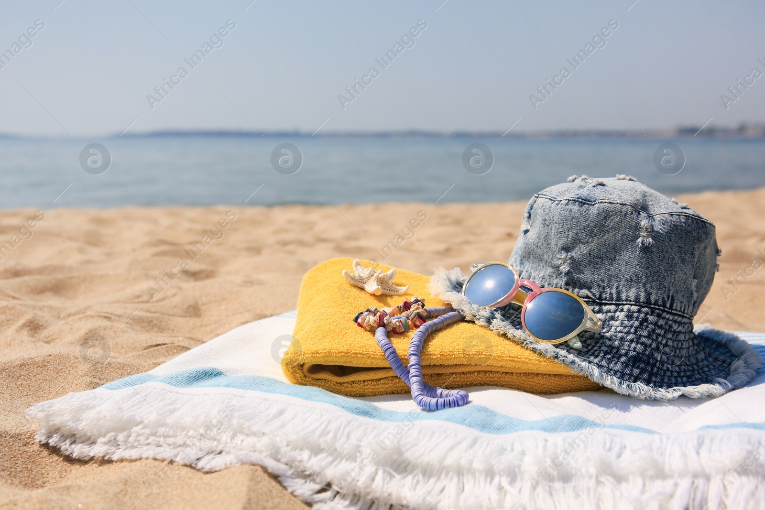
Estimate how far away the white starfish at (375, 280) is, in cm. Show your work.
Edge pixels: (342, 271), (408, 287)
Actual size ≈ 7.6 cm
Size in the image = √((408 − 342)² + (287 − 271)²) = 68 px
Focal length ≈ 670 px
Depth = focal length × actual size / size in the image = 670 × 7.6 / 68 = 74.9 cm
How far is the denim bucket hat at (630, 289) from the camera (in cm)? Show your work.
Edge pixels: (431, 281), (760, 361)
Actual size ≈ 31.5 cm
Size in the image = √((760 − 431)² + (361 − 281)²) = 339 px
Depth = focal length × actual size / size in the image = 670 × 31.5 / 339 = 62.3 cm
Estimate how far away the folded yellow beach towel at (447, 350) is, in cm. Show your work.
Edge pixels: (295, 320), (600, 386)
Actual size ≈ 29.0 cm
Size in the image = √((600 − 295)² + (386 − 320)²) = 312 px
Depth = focal length × actual size / size in the image = 670 × 29.0 / 312 = 62.3 cm
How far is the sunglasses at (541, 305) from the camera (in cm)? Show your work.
Edge pixels: (469, 274), (600, 331)
Actual size ≈ 13.5 cm
Size in the image = √((600 − 469)² + (331 − 274)²) = 143 px
Depth = focal length × actual size / size in the image = 670 × 13.5 / 143 = 63.3 cm
